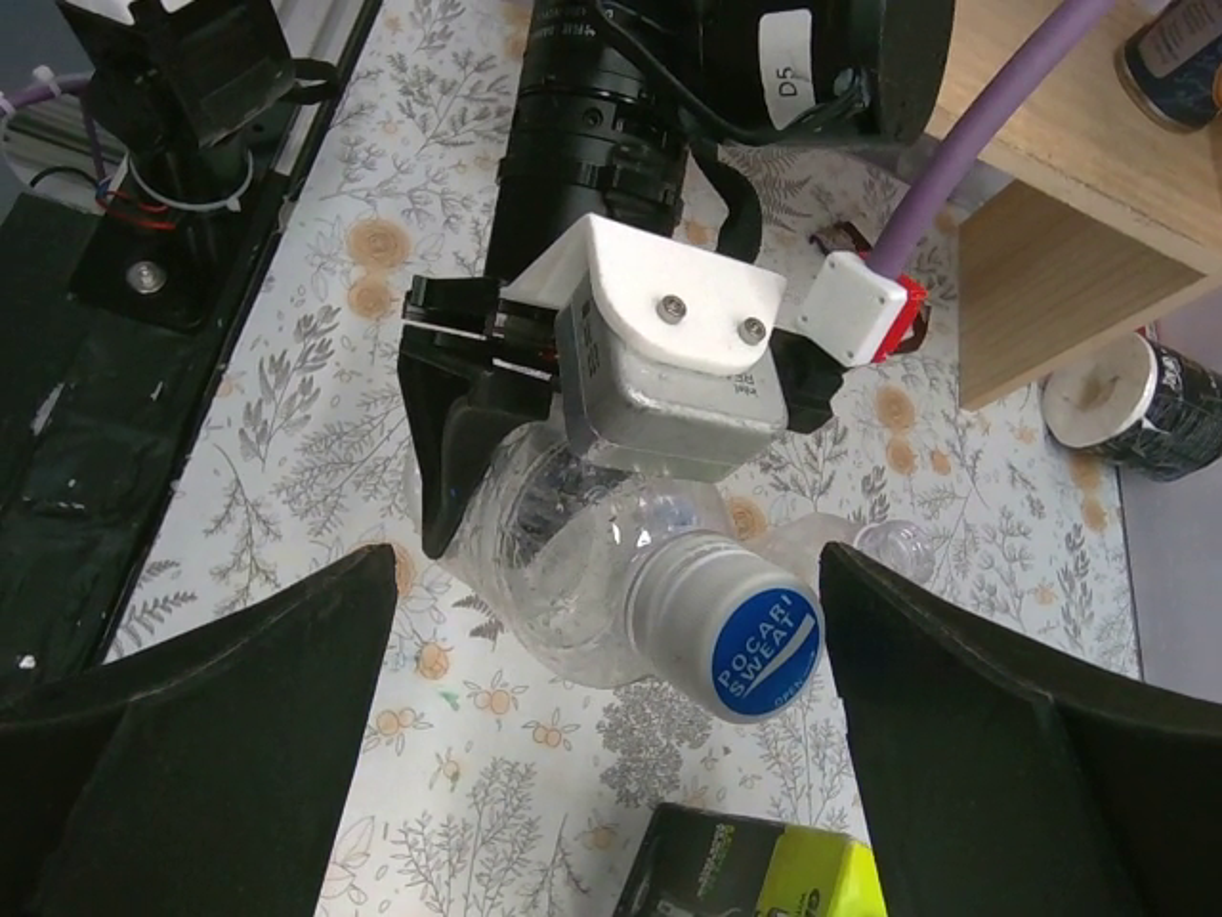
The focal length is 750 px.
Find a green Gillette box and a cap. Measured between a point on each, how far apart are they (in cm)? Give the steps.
Green Gillette box: pixel (707, 864), depth ~ 34.9 cm
Cap: pixel (728, 625), depth ~ 13.0 cm
Difference across the image ~ 16.1 cm
Depth difference = 34.9 - 13.0 = 21.9 cm
Straight-line distance = sqrt(difference across the image**2 + depth difference**2) = sqrt(16.1**2 + 21.9**2) = 27.2 cm
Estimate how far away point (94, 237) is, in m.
0.422
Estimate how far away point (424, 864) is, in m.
0.382
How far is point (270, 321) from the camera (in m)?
0.445
